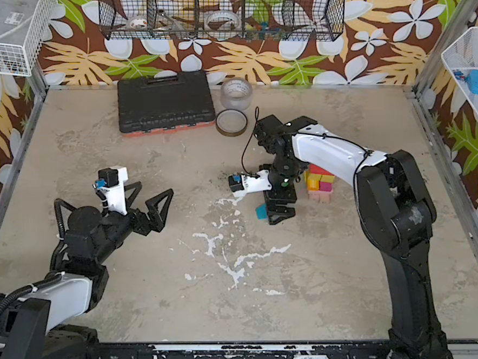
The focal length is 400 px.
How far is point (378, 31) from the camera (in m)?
1.107
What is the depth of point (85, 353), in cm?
65.0
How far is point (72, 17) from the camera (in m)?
1.072
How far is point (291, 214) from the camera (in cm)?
87.4
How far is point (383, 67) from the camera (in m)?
1.221
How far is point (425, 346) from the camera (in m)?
0.648
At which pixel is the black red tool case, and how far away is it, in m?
(167, 103), 1.146 m
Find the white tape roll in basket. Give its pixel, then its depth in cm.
(217, 19), 99.8 cm
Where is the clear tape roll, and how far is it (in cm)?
(236, 93), 121.3 cm
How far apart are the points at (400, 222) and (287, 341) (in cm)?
39.1
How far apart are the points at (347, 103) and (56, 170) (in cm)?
85.7
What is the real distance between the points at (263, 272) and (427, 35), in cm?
80.4
